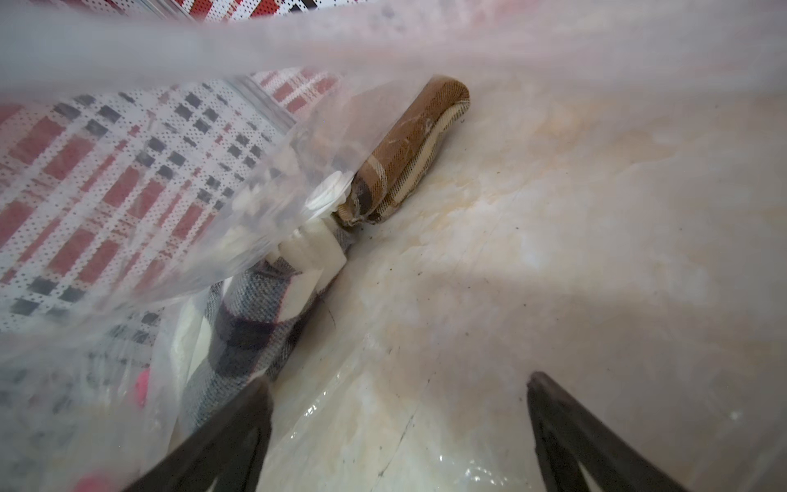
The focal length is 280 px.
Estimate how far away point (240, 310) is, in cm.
20.2
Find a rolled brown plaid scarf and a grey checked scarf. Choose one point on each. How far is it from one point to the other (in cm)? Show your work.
Rolled brown plaid scarf: pixel (412, 144), depth ≈ 24.4 cm
Grey checked scarf: pixel (251, 315), depth ≈ 20.4 cm
Offset in the image plane ≈ 17.9 cm
Depth offset = 24.4 - 20.4 = 4.0 cm
Distance = √(offset in the image plane² + depth offset²) = √(17.9² + 4.0²) = 18.3 cm
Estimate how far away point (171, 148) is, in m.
0.527
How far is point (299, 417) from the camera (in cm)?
21.5
